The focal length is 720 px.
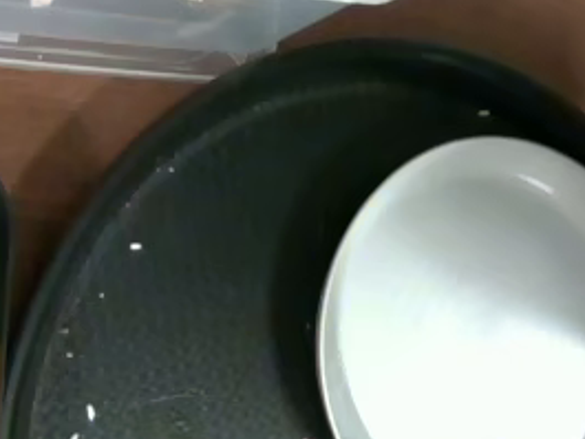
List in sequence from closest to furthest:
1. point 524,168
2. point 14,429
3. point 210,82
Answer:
point 14,429 < point 210,82 < point 524,168

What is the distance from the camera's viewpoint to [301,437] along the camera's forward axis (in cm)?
31.6

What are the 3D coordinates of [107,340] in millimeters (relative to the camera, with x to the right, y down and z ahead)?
(-75, 49, 280)

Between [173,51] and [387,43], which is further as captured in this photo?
[387,43]

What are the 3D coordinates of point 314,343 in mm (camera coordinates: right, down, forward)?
(9, 55, 323)

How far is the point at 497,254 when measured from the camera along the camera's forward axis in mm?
369

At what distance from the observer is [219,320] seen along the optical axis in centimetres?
30.3

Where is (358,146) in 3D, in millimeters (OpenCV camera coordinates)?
(29, -33, 340)

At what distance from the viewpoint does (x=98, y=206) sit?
0.27m

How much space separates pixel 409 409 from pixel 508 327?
0.07m

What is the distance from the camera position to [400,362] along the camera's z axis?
341 mm

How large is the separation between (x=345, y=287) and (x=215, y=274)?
62 mm

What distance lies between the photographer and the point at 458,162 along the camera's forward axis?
14.11 inches

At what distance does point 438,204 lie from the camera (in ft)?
1.17

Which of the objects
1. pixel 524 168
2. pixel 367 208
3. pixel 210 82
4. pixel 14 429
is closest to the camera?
pixel 14 429

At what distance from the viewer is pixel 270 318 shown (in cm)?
31.4

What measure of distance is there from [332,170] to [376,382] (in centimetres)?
9.8

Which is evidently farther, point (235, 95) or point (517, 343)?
point (517, 343)

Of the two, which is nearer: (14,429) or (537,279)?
(14,429)

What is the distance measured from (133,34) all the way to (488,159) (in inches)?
7.19

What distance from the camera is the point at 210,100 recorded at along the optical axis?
292 mm

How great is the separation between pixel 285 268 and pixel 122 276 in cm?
7.4

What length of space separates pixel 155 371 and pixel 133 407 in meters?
0.02
